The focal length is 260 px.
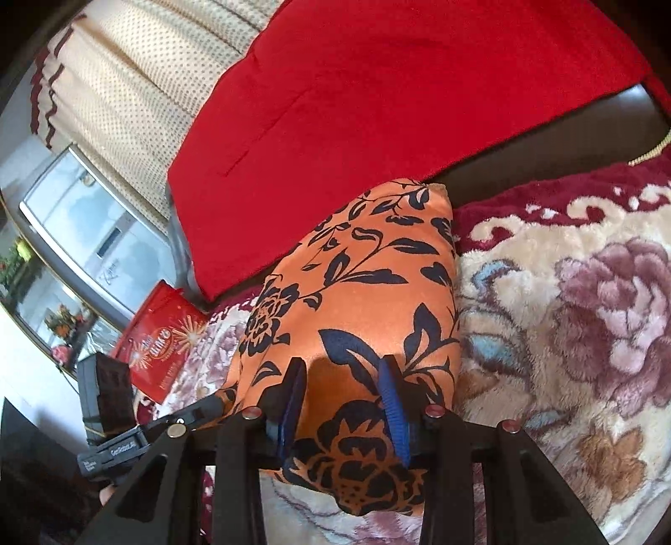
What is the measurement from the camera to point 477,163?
0.237 metres

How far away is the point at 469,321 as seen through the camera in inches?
6.59

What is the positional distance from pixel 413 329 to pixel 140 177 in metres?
1.429

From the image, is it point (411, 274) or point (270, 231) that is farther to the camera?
point (270, 231)

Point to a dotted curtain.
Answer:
[139, 84]

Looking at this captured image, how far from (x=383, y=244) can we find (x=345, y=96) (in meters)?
0.288

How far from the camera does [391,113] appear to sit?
0.272 m

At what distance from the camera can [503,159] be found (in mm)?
215

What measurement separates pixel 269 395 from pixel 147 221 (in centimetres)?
150.6

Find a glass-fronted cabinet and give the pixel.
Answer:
(84,218)

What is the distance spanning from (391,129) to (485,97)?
13.3cm

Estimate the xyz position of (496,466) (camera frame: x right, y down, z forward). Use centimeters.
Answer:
(4.8, 5.3, 5.5)

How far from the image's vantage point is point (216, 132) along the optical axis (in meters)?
0.491

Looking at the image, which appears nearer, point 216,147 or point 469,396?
point 469,396

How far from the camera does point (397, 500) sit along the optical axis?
84mm

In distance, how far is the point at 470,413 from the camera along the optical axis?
12.7 centimetres

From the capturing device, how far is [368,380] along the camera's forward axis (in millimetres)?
111

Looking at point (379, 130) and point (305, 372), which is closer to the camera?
point (305, 372)

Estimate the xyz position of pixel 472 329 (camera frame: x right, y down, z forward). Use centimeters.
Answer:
(9.2, 2.4, 16.2)

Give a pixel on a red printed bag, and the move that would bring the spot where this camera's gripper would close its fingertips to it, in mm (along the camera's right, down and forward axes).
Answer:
[159, 348], offset (-485, 107, 429)
